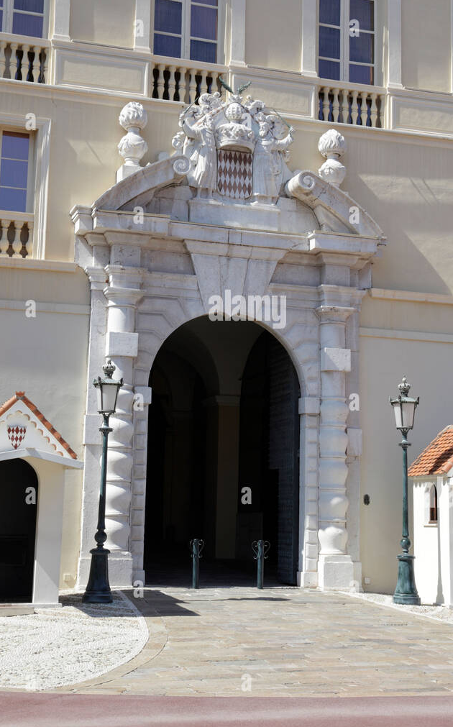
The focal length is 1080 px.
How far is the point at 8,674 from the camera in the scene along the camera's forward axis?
9.30 meters

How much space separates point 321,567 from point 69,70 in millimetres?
8451

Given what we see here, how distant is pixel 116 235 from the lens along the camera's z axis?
51.9 ft

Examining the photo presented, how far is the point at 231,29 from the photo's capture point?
17.4m

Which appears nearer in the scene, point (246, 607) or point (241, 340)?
point (246, 607)

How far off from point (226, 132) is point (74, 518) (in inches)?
246

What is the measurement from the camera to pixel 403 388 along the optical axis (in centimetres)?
1520

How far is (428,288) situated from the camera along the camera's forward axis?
1781cm

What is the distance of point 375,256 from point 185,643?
328 inches

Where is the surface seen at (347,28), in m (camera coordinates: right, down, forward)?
(2.07, -5.74, 18.40)

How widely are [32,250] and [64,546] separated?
4.34m

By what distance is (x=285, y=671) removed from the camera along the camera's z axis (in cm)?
967

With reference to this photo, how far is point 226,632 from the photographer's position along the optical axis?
11755 mm

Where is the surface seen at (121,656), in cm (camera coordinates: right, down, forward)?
(-97, 270, 1008)

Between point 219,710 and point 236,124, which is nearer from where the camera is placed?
point 219,710

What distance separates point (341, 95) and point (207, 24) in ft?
8.30

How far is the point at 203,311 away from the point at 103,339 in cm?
159

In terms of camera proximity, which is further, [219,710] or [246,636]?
[246,636]

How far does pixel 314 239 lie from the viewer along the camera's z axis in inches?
658

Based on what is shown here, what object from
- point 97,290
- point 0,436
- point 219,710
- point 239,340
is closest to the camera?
point 219,710

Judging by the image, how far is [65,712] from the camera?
7.73 meters

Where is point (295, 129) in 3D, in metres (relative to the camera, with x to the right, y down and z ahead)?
(1.11, -3.79, 17.46)

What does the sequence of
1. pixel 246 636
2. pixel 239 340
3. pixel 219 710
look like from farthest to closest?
1. pixel 239 340
2. pixel 246 636
3. pixel 219 710
